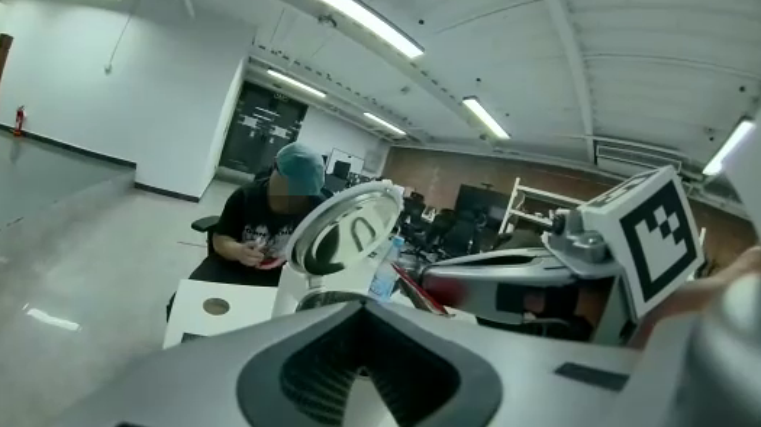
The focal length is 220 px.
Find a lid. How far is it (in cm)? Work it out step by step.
Location: (355, 220)
Edges: (294, 267), (397, 190)
Size in pixels = √((397 - 294)² + (267 - 190)²) = 129 px
True size ≈ 12.2 cm
Distance from the camera = focal length × true size / size in pixels = 220 × 12.2 / 129 = 20.8 cm
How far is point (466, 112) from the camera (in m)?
3.559
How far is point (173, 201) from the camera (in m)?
2.595
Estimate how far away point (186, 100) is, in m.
2.525
